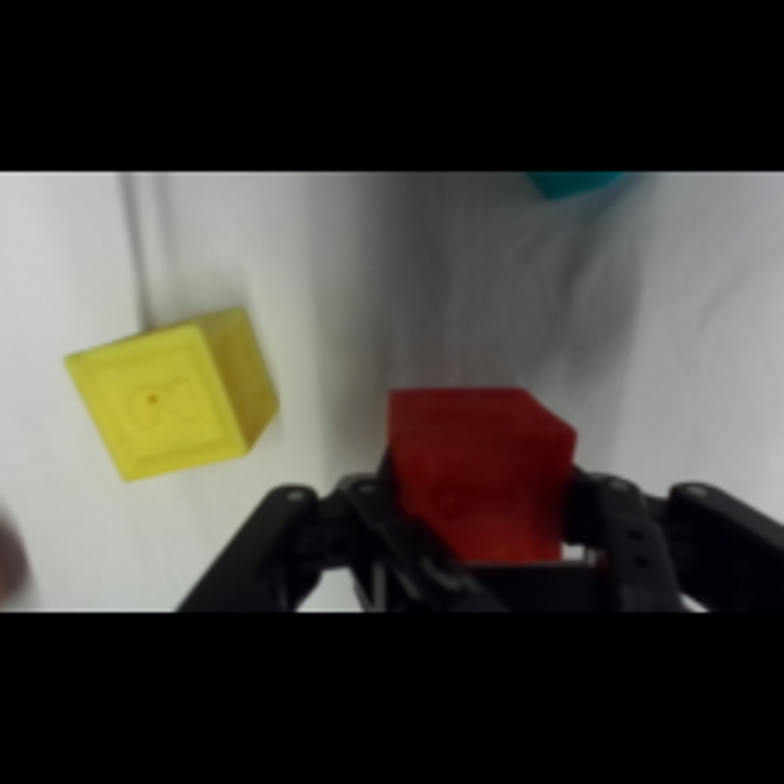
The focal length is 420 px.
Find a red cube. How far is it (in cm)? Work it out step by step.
Position in the image: (477, 474)
Opposite edges: (393, 477), (568, 477)
Apparent size = 568 − 393 = 175 px
Physical size ≈ 5.3 cm
Distance from the camera = focal length × physical size / apparent size = 420 × 5.3 / 175 = 12.7 cm
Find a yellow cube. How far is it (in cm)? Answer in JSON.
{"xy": [173, 393], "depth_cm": 16.7}
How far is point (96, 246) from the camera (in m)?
0.196
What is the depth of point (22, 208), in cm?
19.1
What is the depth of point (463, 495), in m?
0.126
